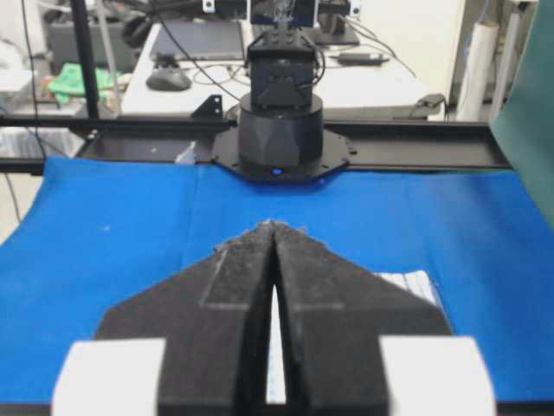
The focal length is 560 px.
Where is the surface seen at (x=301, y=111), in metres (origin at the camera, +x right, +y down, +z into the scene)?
(0.035, -0.129, 0.703)

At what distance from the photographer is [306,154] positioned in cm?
72.8

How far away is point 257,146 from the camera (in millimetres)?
718

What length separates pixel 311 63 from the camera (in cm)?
66.4

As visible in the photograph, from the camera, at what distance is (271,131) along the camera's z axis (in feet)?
2.29

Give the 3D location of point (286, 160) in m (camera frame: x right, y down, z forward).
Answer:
(0.016, -0.069, 0.720)

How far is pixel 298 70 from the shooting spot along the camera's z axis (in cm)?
67.0

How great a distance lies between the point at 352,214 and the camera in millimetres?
674

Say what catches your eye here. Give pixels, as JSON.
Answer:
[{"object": "computer mouse", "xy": [170, 79]}, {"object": "white table", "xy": [382, 86]}, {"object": "black frame rail", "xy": [415, 143]}]

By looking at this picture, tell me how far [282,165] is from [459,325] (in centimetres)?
30.6

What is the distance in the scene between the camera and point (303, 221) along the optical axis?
65.8 cm

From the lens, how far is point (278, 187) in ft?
2.37
